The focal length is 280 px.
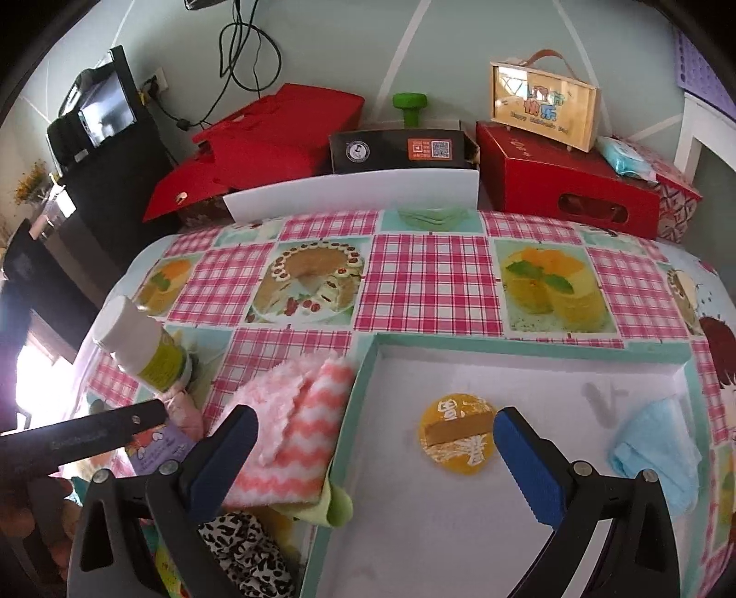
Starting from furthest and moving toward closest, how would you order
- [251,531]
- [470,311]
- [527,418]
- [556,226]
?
[556,226], [470,311], [527,418], [251,531]

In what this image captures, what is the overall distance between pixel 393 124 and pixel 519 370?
23.01 inches

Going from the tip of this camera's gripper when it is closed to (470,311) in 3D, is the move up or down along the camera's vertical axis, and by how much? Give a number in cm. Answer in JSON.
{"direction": "up", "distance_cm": 4.7}

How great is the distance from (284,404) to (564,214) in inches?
17.48

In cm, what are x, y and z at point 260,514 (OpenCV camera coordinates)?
(-7.8, 13.1, 15.2)

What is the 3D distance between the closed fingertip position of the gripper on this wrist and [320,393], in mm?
47

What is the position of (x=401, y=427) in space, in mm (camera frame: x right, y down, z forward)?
(19, 68, 178)

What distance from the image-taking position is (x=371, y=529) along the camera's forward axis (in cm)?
14.0

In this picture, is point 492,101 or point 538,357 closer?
point 538,357

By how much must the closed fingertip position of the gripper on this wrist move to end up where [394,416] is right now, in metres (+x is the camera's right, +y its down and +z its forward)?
(0.014, 0.025, 0.054)

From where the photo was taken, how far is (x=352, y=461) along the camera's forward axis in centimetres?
16.8

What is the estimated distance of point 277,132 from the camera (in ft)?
1.12

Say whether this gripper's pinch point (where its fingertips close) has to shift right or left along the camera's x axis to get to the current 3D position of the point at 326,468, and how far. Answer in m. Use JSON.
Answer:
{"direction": "left", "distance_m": 0.027}

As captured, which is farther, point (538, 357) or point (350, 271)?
point (350, 271)

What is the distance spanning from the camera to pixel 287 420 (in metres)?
0.15

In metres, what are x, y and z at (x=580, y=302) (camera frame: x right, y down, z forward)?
(0.193, -0.021, 0.211)

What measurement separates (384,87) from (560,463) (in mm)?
675

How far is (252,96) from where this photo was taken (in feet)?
1.54

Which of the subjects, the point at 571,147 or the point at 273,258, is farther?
the point at 571,147

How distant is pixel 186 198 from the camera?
439 millimetres

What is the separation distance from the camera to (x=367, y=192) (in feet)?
1.17

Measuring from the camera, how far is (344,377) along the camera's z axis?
172 millimetres

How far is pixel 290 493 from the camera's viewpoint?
12.8cm

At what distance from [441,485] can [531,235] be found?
266 mm

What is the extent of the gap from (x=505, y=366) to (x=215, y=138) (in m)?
0.49

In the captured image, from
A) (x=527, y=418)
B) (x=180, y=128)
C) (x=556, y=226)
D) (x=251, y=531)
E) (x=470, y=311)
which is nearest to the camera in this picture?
(x=251, y=531)

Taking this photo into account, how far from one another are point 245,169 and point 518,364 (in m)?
0.45
